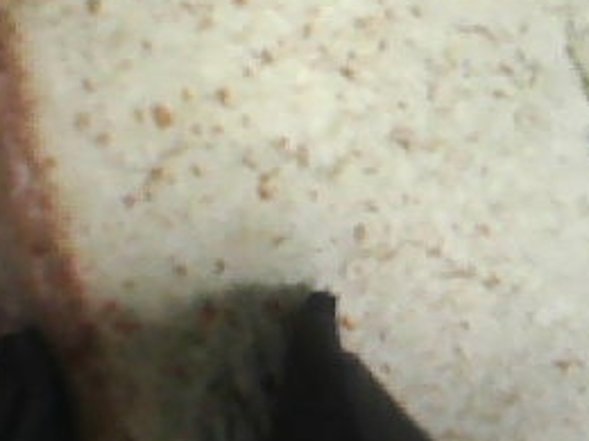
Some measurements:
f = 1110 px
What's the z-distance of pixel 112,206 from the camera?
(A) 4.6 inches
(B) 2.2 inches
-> A
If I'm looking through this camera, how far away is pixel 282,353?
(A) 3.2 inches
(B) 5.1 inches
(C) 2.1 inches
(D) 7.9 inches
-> B
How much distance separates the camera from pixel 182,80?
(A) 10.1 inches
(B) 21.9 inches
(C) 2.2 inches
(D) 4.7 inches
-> D
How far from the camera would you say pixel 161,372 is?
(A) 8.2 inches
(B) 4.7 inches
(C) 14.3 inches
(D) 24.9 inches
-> B
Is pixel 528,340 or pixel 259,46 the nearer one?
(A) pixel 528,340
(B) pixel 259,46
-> B
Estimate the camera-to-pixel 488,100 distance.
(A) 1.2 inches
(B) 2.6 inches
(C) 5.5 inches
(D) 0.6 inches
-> C
